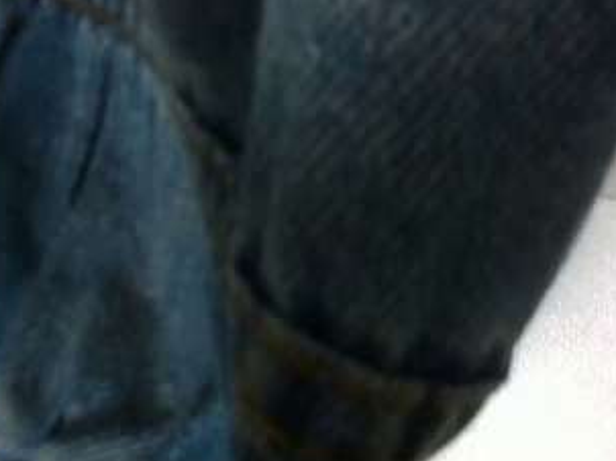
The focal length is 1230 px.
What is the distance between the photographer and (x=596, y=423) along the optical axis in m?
0.217

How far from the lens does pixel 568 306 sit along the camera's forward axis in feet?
0.700

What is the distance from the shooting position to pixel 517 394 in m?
0.220

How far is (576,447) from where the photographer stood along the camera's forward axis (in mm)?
220

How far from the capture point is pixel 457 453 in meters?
0.226
